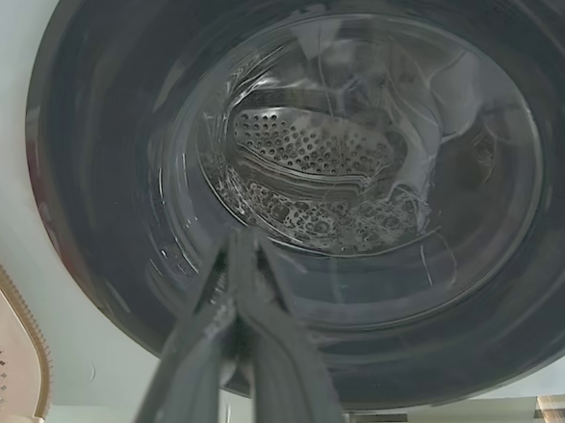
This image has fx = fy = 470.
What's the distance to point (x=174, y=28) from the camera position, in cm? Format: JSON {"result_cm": 31.7}
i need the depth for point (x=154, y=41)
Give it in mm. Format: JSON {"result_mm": 319}
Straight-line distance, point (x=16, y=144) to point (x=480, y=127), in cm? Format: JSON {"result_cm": 36.3}
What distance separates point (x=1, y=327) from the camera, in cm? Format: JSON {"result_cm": 43.6}
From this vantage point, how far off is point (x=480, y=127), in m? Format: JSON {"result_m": 0.357}
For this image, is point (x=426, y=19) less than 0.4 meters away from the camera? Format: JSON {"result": true}
